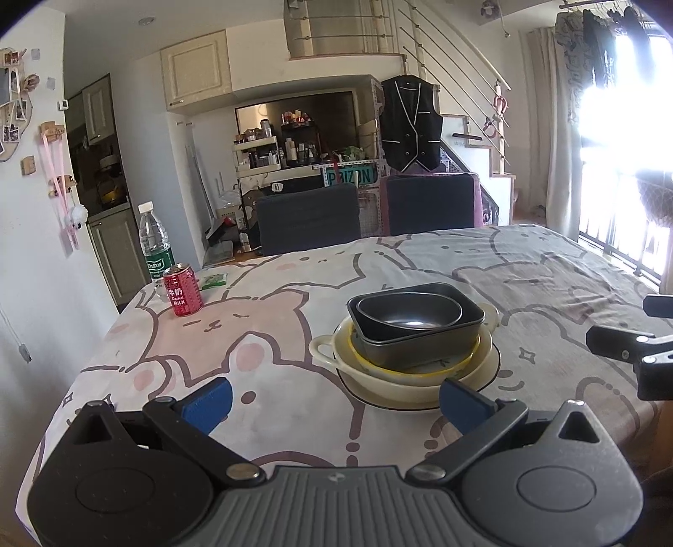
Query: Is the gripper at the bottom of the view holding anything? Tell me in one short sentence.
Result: No, there is nothing held between its fingers.
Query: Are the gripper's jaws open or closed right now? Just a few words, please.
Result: Wide open
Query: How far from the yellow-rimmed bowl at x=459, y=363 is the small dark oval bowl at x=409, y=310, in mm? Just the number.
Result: 97
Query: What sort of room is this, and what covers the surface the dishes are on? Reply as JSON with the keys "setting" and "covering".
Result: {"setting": "home interior with a staircase", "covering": "pale tablecloth with cartoon animals"}
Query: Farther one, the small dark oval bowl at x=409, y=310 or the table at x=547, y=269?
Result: table
